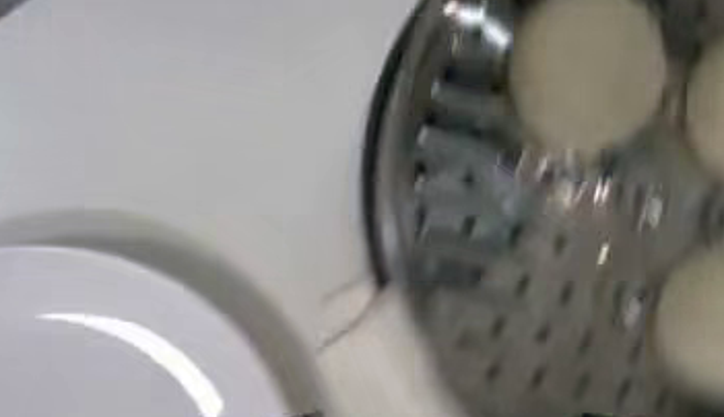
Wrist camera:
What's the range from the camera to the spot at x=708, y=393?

About 0.316 m from the camera.

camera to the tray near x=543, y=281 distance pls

That's 0.331 m.

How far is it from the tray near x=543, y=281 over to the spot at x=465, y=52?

Straight line: 0.118 m.

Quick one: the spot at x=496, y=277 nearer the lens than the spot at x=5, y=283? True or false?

True

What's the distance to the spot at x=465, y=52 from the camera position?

Roughly 0.330 m from the viewpoint.

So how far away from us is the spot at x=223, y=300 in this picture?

It's 0.460 m away.

